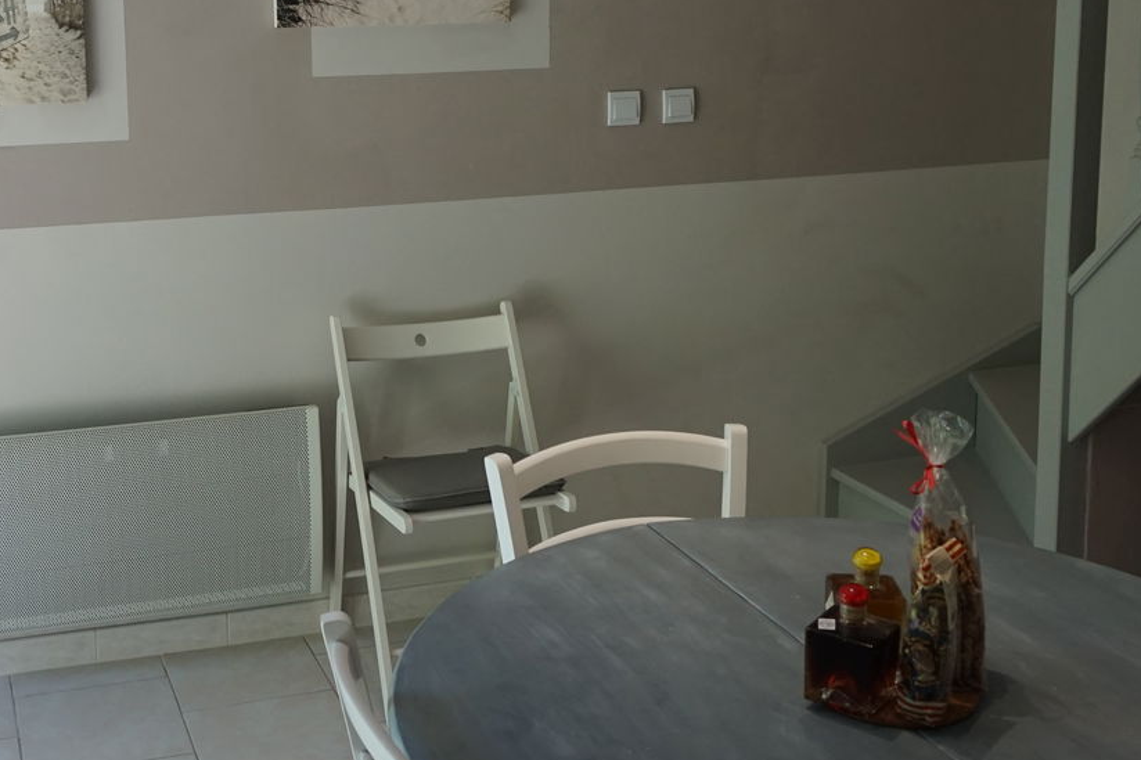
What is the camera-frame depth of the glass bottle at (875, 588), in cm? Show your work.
Opposite edges: (824, 601), (906, 601)
Actual size across the line of sight ≈ 9.4 cm
Size in the image = 906 − 824 = 82 px
Focal length ≈ 1480 px
Depth = focal length × actual size ÷ size in the image = 1480 × 9.4 ÷ 82 = 169.7 cm
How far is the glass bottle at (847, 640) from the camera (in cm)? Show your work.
Opposite edges: (851, 576), (852, 718)
Actual size across the line of sight ≈ 15.4 cm
Size in the image = √((852 − 851)² + (718 − 576)²) = 142 px
Depth = focal length × actual size ÷ size in the image = 1480 × 15.4 ÷ 142 = 160.5 cm
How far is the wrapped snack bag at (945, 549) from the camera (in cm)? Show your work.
Opposite edges: (940, 410), (940, 726)
Actual size across the line of sight ≈ 34.0 cm
Size in the image = 726 − 410 = 316 px
Depth = focal length × actual size ÷ size in the image = 1480 × 34.0 ÷ 316 = 159.2 cm
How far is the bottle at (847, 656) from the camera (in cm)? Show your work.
Opposite edges: (850, 575), (850, 717)
Actual size across the line of sight ≈ 15.5 cm
Size in the image = 717 − 575 = 142 px
Depth = focal length × actual size ÷ size in the image = 1480 × 15.5 ÷ 142 = 161.5 cm
